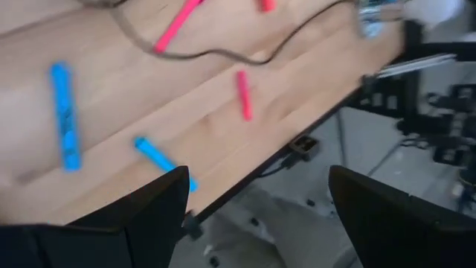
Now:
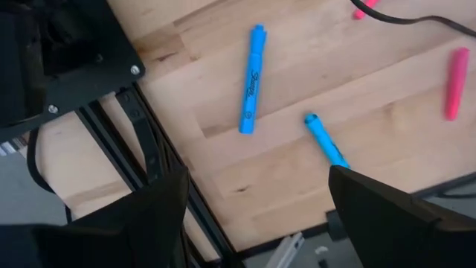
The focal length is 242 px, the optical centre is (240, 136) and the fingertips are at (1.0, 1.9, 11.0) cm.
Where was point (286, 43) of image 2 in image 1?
[95, 78]
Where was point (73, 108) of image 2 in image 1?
out of view
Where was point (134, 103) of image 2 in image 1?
out of view
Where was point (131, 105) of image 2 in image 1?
out of view
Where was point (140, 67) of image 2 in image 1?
out of view
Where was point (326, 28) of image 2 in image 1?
[131, 61]
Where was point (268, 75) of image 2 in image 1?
[84, 108]
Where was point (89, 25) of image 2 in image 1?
out of view
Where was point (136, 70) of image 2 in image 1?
out of view
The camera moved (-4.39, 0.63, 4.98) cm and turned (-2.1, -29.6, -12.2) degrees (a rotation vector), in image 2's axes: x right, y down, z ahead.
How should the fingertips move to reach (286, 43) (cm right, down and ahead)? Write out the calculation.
In image 1: (95, 78)
Lens distortion: small
Corrected for the turn = (95, 78) rotated by (2.1, 29.6, 12.2) degrees = (247, 63)
Shift in x = 247 - 286 = -39 px
Pixels from centre = 247 - 240 = 7 px
Depth = (focal length × move right - pixels from centre × move ahead) / shift = (242 × (-4.39) - 7 × 4.98) / (-39) = (-1062.38 - 34.86) / (-39) = -1097.24 / (-39) = 28.1 cm
Right of the camera = (x - centre x) × depth / focal length = (286 - 240) × 28.1 / 242 = 5.3 cm
Down from the camera = (y - centre y) × depth / focal length = (43 - 136) × 28.1 / 242 = -10.8 cm
From the fingertips = (right, down, depth) - fingertips = (5.3, -10.8, 28.1) - (1.0, 1.9, 11.0) = (4.3, -12.7, 17.1) cm
Between the fingers? no
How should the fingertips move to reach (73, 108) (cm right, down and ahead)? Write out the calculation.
In image 1: out of view, so can't triangulate
Depth by eye ≈ 26.7 cm
Right of the camera ≈ -18.7 cm
Down from the camera ≈ -3.1 cm
From the fingertips = (right, down, depth) - fingertips = (-18.7, -3.1, 26.7) - (1.0, 1.9, 11.0) = (-19.7, -5.0, 15.7) cm
Between the fingers? no
